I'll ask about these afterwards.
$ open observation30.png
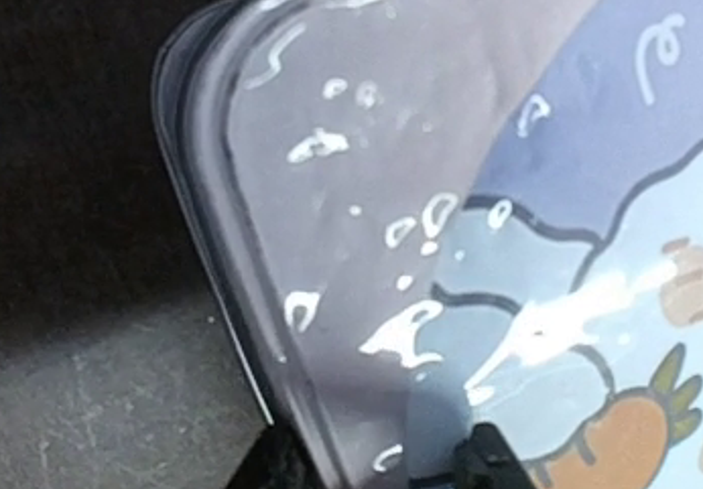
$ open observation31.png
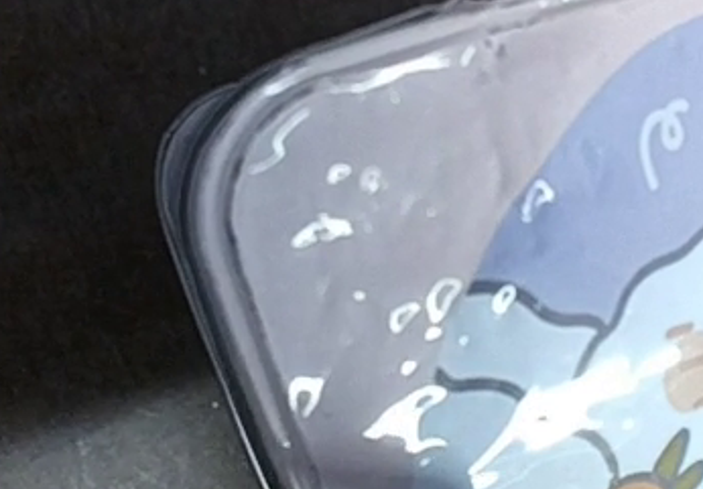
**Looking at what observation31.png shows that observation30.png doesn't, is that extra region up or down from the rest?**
up

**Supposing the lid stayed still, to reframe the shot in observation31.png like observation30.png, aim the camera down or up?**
down

